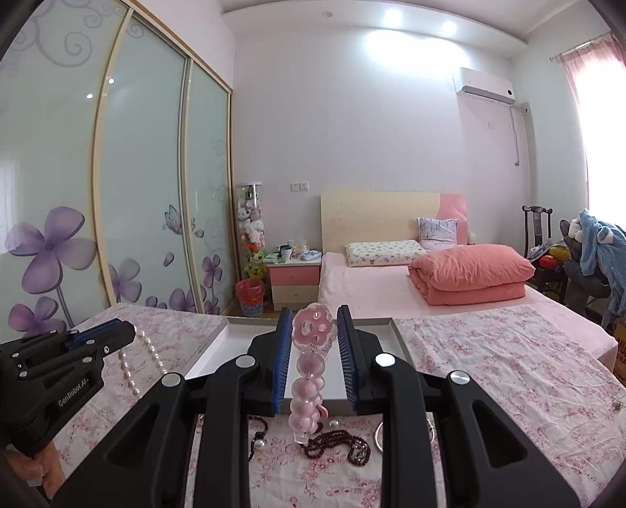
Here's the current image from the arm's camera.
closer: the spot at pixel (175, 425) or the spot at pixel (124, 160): the spot at pixel (175, 425)
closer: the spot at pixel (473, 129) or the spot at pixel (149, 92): the spot at pixel (149, 92)
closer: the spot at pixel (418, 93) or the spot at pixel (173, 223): the spot at pixel (173, 223)
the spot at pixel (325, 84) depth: 2.06 metres
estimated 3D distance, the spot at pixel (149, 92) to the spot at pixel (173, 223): 0.89 metres
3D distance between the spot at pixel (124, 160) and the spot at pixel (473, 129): 3.05 metres
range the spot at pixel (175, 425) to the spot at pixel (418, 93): 2.82 metres
